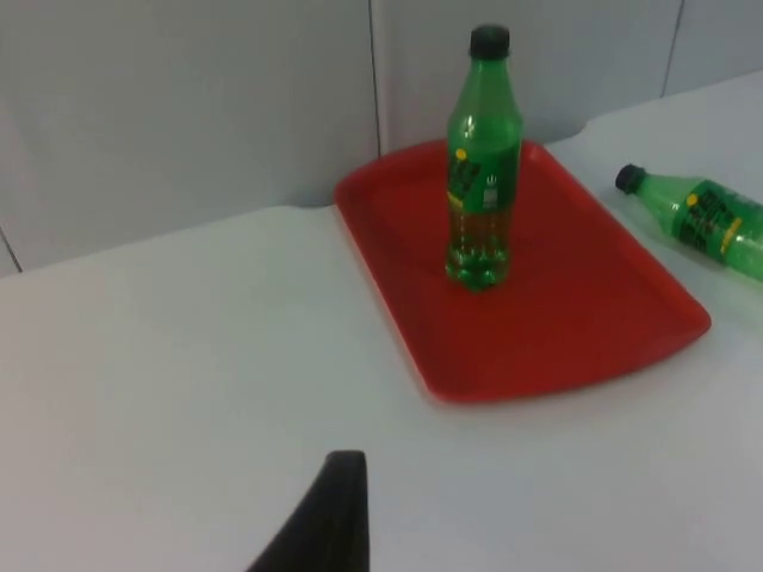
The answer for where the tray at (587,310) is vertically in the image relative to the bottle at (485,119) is down.
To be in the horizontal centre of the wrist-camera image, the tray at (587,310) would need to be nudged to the left.
